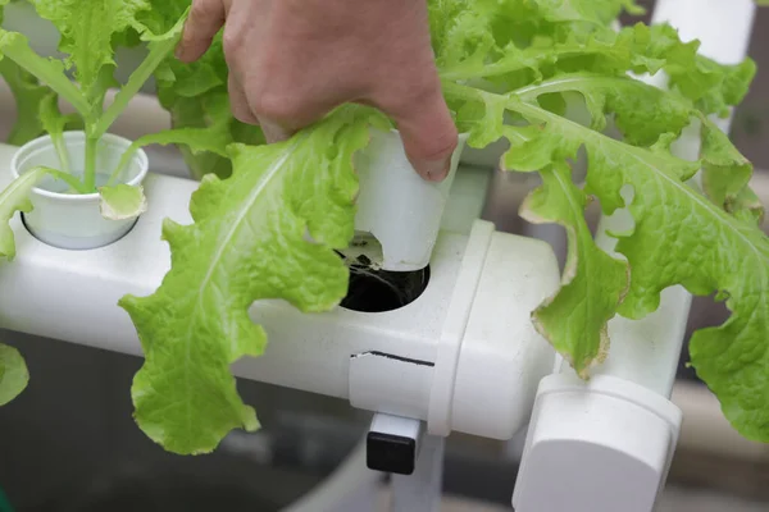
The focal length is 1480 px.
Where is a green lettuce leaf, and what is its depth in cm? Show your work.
Location: (244, 274)
Edges: (149, 435), (344, 110)
Size in the image = sqrt((344 - 149)^2 + (435 - 110)^2) = 379 px
Real size: about 14.0 cm
Depth = focal length * real size / size in the image = 1480 * 14.0 / 379 = 54.7 cm
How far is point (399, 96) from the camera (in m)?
0.528
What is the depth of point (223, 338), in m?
0.532
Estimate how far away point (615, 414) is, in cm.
54.0
